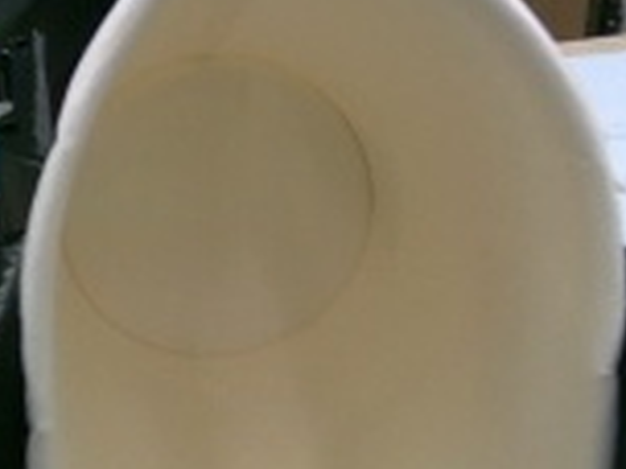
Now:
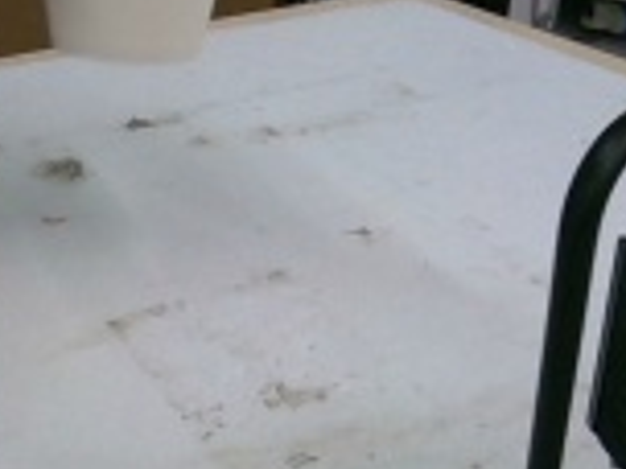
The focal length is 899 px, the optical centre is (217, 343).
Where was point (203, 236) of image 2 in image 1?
hidden
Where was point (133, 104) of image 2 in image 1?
hidden
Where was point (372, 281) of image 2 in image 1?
out of view
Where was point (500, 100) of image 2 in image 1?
out of view
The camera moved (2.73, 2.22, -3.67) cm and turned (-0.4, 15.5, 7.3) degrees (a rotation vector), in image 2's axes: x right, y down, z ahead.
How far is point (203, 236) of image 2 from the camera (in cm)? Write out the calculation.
Match in image 1: hidden, so can't triangulate
Depth ≈ 38.4 cm
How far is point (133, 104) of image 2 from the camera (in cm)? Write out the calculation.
Match in image 1: hidden, so can't triangulate
Depth ≈ 51.7 cm
